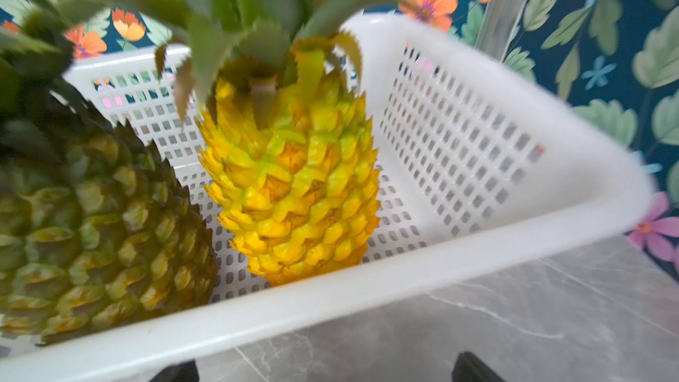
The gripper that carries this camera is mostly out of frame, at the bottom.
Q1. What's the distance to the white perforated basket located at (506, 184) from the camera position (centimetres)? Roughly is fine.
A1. Approximately 16 centimeters

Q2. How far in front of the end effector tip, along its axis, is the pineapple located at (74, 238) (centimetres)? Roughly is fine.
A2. Approximately 2 centimeters

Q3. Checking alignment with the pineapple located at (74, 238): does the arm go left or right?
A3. Left

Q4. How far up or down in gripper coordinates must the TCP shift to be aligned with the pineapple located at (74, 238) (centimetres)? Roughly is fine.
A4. Up by 4 centimeters

